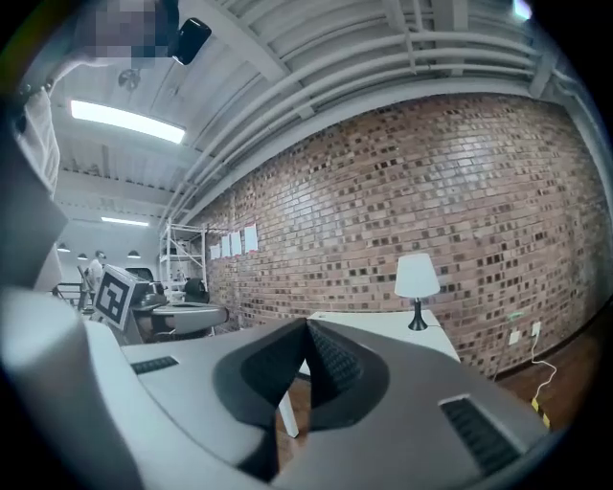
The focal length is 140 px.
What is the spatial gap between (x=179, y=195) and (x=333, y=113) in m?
3.154

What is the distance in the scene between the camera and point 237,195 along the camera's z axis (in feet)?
5.634

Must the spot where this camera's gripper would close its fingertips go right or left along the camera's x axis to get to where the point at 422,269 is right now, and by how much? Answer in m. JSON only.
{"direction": "right", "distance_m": 0.488}

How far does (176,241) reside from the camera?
1.884m

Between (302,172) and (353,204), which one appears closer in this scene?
(353,204)

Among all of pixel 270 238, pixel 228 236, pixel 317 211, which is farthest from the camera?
pixel 228 236

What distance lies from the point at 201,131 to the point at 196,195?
1.526m

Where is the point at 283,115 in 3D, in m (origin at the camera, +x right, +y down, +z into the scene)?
(-0.243, -1.282, 1.173)

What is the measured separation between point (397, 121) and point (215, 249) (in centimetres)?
252.6

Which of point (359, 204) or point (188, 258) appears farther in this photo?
point (188, 258)

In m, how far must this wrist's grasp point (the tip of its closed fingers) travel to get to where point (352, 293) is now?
0.946

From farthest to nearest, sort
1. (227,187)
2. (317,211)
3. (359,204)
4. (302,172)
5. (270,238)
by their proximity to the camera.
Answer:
(227,187) → (270,238) → (302,172) → (317,211) → (359,204)

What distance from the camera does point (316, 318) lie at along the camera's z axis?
92.0 cm

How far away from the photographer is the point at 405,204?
2.643 ft

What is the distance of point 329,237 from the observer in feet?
3.468

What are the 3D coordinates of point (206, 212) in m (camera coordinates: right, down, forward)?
(-1.767, -0.513, 2.219)

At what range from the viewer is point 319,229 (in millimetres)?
1104

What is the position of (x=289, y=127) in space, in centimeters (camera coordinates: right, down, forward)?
(-19.2, -127.2, 135.6)

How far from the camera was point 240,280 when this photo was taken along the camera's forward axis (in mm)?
1555

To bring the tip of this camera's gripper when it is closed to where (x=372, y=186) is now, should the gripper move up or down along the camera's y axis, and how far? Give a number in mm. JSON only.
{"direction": "up", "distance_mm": 442}

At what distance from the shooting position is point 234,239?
1.666 meters

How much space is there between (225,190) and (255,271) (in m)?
1.341

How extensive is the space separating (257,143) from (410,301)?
2.206 metres

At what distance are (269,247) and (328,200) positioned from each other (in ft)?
2.272

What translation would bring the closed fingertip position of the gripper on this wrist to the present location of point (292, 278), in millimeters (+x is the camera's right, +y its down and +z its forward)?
(-115, 260, 1092)

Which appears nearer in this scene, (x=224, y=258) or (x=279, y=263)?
(x=279, y=263)

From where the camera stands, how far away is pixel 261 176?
150.3 cm
